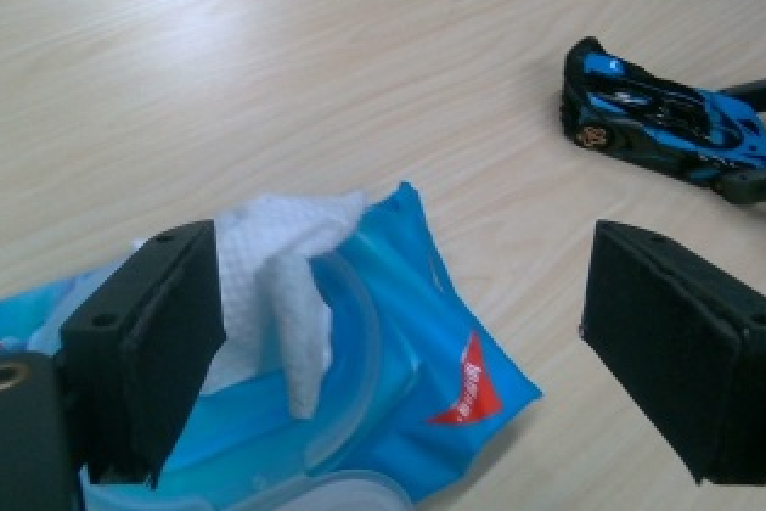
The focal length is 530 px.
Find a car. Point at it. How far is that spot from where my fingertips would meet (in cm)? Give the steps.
Where the fingertips would meet: at (395, 254), depth ≈ 11.4 cm
Car: at (677, 127), depth ≈ 31.9 cm
Forward = object depth - fingertip depth = 31.9 - 11.4 = 20.5 cm
Right of the fingertips ≈ 18.9 cm
Down from the fingertips ≈ -6.3 cm
Distance = sqrt(forward^2 + right^2 + down^2) = sqrt(20.5^2 + 18.9^2 + (-6.3)^2) = 28.6 cm
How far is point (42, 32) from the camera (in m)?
0.32
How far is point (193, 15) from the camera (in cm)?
34.9
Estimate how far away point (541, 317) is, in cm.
26.6
